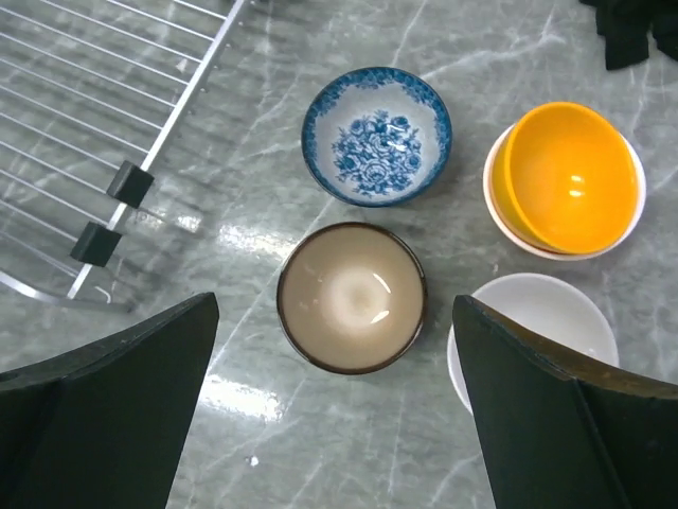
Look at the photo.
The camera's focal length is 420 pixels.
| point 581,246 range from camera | 29 centimeters |
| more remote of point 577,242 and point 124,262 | point 124,262 |
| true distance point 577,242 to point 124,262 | 39 centimeters |
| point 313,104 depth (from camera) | 34 centimeters |
